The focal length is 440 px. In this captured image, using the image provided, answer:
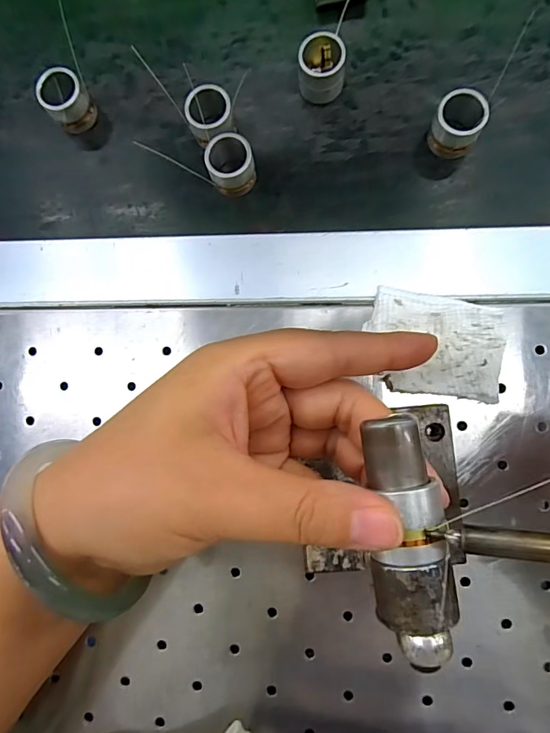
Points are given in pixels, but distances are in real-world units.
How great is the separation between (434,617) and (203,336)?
169mm

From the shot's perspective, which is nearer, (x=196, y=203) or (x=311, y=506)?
(x=311, y=506)

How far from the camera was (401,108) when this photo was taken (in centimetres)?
24.9

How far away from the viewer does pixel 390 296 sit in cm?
22.9

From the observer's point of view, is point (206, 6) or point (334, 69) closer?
point (334, 69)

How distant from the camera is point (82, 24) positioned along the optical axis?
26.9 centimetres

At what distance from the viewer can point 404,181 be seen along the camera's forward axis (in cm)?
24.6

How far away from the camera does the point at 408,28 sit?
25.3 centimetres

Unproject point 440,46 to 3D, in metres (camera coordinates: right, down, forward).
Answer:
(0.093, -0.180, 0.251)

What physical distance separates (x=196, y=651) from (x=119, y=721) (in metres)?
0.056

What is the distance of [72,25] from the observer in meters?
0.269

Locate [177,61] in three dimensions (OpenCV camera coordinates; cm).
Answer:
(-5.8, -18.0, 26.2)

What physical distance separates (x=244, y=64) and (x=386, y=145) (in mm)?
97

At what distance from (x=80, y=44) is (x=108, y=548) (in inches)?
11.43

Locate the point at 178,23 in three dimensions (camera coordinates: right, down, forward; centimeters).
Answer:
(-5.8, -20.6, 26.6)

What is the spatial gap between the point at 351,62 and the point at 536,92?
0.335ft

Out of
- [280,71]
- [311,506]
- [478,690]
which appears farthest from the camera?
[280,71]

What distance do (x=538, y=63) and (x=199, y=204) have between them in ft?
0.662

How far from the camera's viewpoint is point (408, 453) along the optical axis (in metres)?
0.141

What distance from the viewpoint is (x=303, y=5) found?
260 mm

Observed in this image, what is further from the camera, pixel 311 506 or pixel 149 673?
pixel 149 673

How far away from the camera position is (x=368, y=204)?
0.811 ft

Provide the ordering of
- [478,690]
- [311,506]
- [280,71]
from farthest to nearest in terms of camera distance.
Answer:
[280,71] > [478,690] > [311,506]
